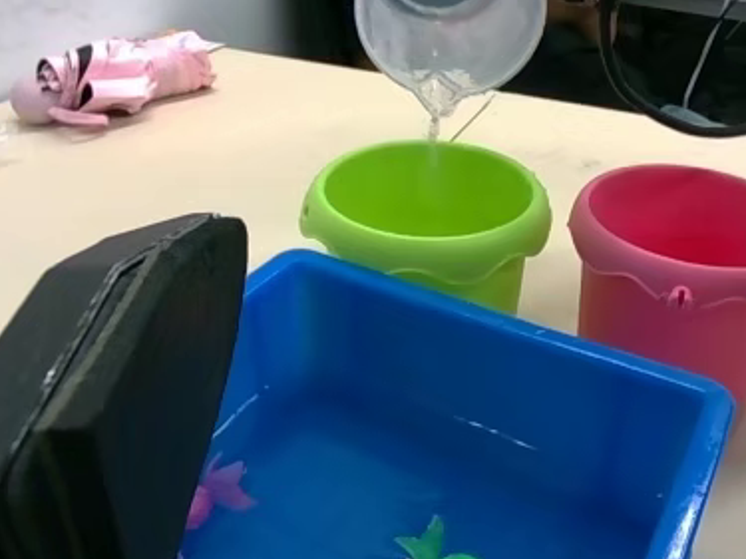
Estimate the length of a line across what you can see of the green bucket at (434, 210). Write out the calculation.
Real size ≈ 11.4 cm
Edges: (320, 173), (543, 246)
Size in pixels = sqrt((543 - 320)^2 + (246 - 173)^2) = 235 px
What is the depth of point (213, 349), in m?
0.088
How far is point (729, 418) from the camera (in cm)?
26.3
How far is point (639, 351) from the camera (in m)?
0.352
